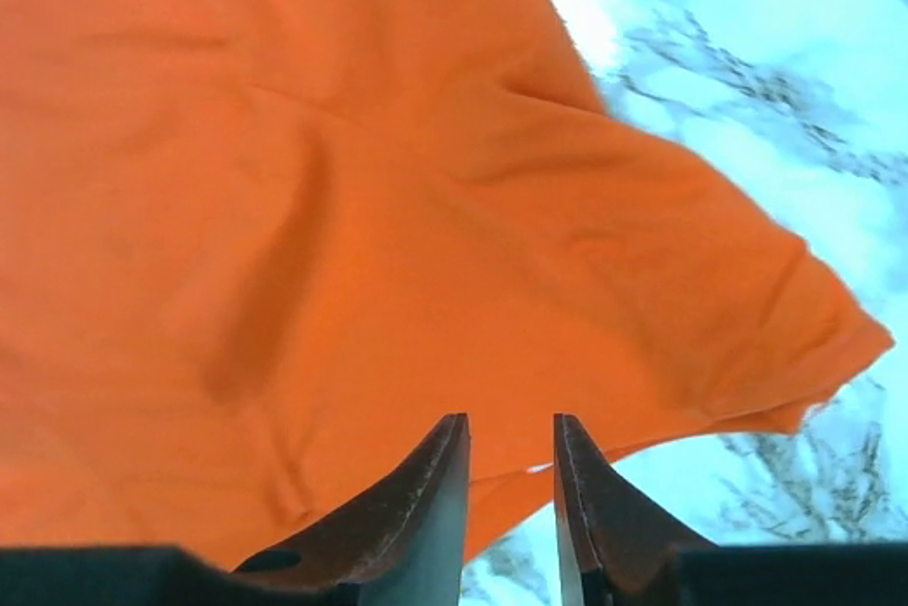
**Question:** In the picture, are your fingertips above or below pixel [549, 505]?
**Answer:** above

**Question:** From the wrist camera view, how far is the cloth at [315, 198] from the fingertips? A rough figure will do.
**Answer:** ~0.16m

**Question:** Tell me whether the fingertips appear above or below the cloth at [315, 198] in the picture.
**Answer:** below

